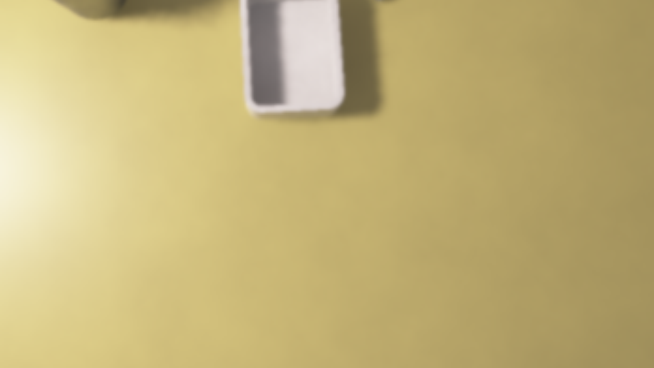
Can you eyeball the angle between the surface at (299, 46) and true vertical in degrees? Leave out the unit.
90
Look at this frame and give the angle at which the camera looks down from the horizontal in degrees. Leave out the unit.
85
